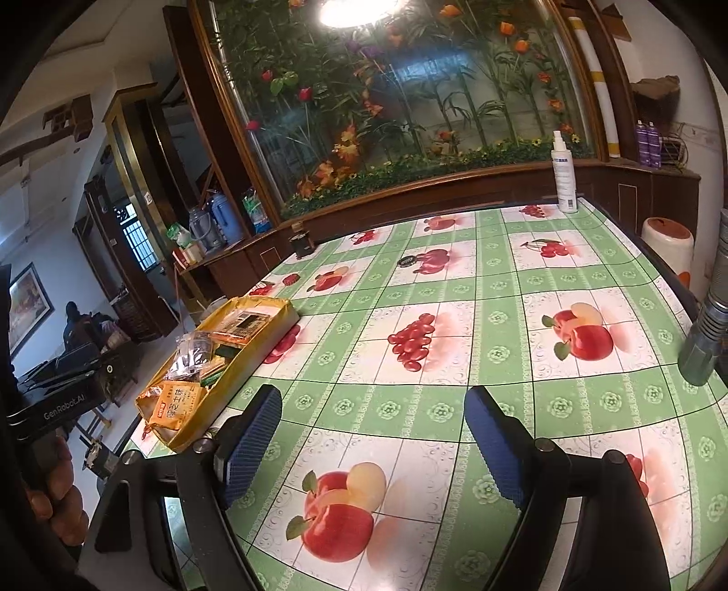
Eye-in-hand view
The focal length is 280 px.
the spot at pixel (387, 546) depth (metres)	0.14
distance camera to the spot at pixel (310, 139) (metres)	1.25
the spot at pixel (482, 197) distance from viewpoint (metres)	1.15
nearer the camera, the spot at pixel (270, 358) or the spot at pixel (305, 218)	spot at pixel (270, 358)
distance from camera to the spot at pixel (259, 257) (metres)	1.59
